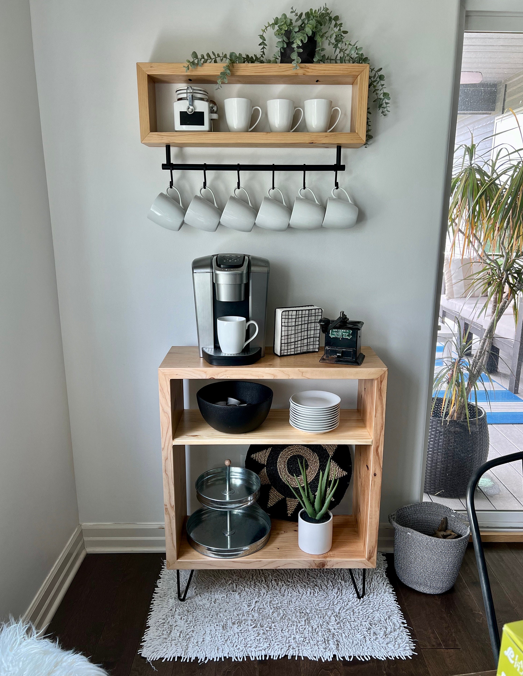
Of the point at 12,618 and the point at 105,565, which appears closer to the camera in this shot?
the point at 12,618

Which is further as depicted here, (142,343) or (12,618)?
(142,343)

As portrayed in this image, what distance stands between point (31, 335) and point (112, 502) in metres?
0.82

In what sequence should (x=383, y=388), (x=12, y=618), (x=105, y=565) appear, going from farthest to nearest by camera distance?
(x=105, y=565) > (x=383, y=388) > (x=12, y=618)

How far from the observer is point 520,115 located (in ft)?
6.15

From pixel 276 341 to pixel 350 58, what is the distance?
98 centimetres

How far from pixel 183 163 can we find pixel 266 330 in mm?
693

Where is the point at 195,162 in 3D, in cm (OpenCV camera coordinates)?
(-24, -64, 179)

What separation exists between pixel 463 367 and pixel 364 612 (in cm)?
102

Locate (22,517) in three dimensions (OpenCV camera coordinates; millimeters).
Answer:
(-786, 593, 1617)

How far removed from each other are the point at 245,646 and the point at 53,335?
1286mm

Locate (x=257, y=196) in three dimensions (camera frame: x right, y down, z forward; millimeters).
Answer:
(-13, -526, 1835)

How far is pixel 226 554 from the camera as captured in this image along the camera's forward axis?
1.75 m

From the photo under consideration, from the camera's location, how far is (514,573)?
1967mm

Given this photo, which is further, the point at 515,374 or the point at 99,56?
the point at 515,374

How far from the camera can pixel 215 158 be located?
70.3 inches

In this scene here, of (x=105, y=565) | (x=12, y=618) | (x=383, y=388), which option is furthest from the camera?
(x=105, y=565)

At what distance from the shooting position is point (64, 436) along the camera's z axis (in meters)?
1.96

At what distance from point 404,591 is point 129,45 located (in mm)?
2228

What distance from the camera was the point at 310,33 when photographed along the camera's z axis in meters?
1.56

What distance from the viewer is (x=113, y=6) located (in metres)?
1.69

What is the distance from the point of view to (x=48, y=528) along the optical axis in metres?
1.79

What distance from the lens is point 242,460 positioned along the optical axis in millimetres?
2064
